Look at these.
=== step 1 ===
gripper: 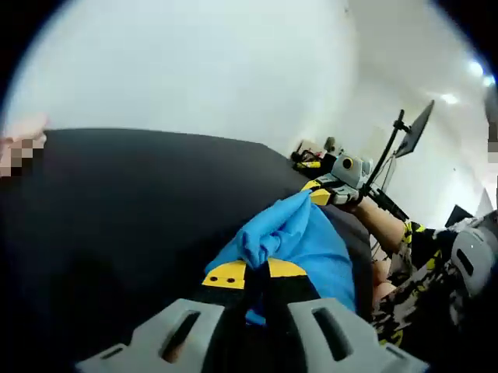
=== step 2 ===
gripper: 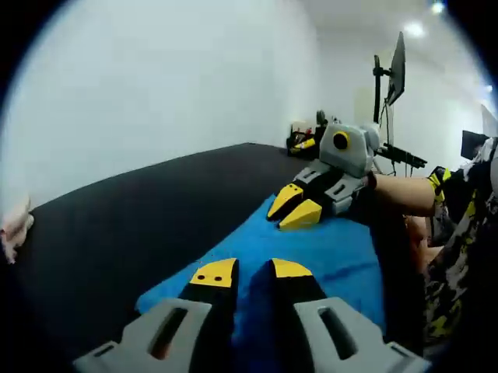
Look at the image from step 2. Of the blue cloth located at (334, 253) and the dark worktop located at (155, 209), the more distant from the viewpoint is the dark worktop.
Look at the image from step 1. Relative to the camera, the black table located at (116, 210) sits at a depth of 5.6 in.
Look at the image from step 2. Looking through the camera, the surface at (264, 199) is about 11.6 in away.
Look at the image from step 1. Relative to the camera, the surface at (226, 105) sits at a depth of 22.8 in.
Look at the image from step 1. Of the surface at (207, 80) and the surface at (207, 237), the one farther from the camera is the surface at (207, 80).
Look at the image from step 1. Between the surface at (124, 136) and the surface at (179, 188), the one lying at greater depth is the surface at (124, 136).
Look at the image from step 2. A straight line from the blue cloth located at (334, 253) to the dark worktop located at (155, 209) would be 10.2 in long.
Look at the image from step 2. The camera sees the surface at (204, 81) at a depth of 20.1 in.
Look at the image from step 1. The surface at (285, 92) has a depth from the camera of 31.0 in.
